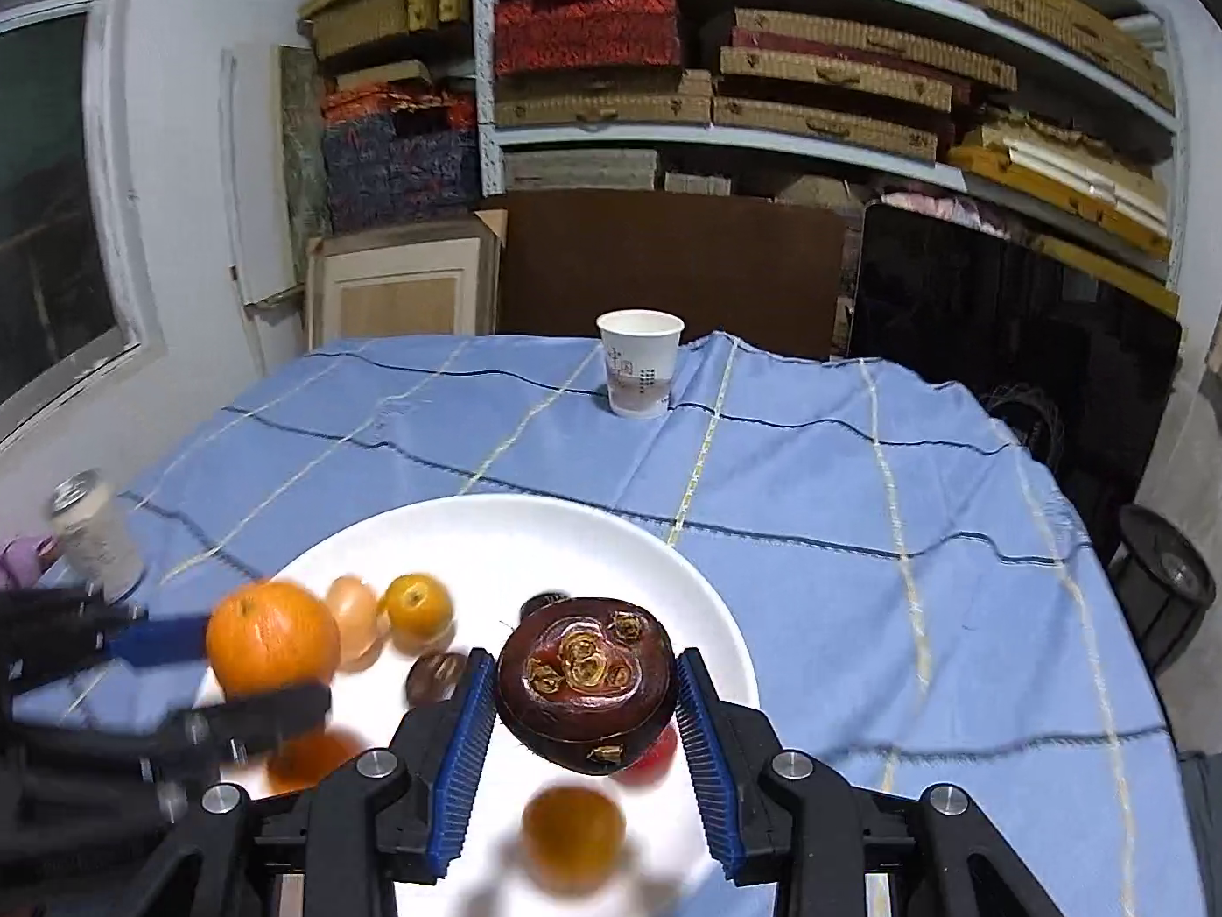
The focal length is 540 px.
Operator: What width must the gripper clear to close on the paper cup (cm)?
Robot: 5.9 centimeters
